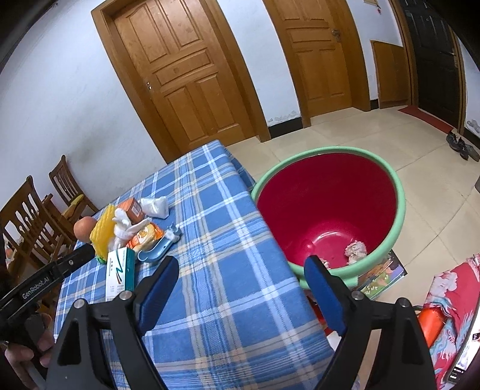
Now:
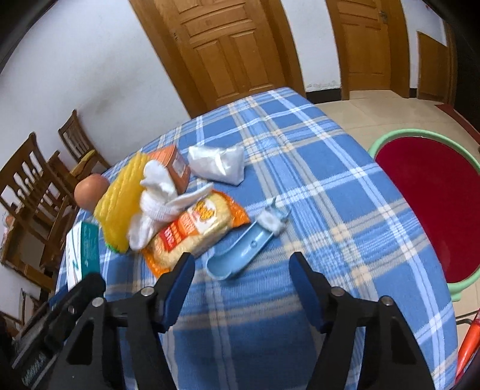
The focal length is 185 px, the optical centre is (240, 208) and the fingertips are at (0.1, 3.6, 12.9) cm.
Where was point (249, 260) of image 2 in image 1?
[161, 254]
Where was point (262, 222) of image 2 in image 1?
[166, 236]
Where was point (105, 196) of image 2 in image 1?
[94, 228]
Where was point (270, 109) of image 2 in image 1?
[197, 163]
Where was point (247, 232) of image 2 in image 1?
[160, 242]
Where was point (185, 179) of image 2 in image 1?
[140, 217]
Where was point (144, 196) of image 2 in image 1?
[115, 227]
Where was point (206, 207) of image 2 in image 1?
[144, 231]
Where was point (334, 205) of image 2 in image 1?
[206, 223]
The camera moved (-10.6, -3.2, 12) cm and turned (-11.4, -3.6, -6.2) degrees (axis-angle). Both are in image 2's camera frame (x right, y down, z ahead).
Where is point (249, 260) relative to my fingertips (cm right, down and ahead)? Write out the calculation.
Match in image 1: (161, 254)
Lens distortion: too large to triangulate
Depth by eye ~ 12.7 cm
Right of the camera = (x - centre x) * depth / focal length = (249 - 240) * 12.7 / 185 = 0.6 cm
Down from the camera = (y - centre y) * depth / focal length = (260 - 208) * 12.7 / 185 = 3.6 cm
From the fingertips = (right, down, depth) - fingertips = (0.6, 3.6, 12.7) - (0.1, 3.6, 12.9) = (0.5, 0.0, -0.2) cm
Between the fingers? yes
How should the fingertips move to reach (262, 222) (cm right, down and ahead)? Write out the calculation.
Match in image 1: (166, 236)
Lens distortion: too large to triangulate
Depth by eye ~ 13.5 cm
Right of the camera = (x - centre x) * depth / focal length = (262 - 240) * 13.5 / 185 = 1.6 cm
Down from the camera = (y - centre y) * depth / focal length = (222 - 208) * 13.5 / 185 = 1.0 cm
From the fingertips = (right, down, depth) - fingertips = (1.6, 1.0, 13.5) - (0.1, 3.6, 12.9) = (1.5, -2.6, 0.6) cm
Between the fingers? no
